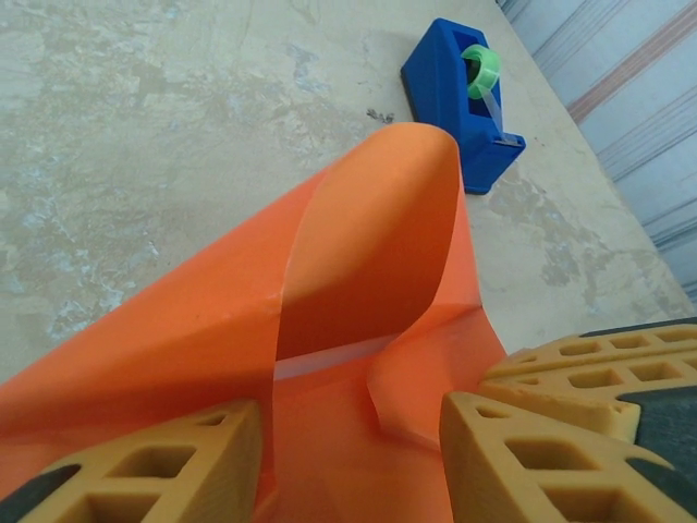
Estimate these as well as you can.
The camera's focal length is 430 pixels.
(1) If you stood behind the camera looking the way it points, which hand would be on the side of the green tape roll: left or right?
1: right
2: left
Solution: 1
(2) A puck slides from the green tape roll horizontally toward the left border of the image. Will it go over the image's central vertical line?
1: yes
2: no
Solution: 1
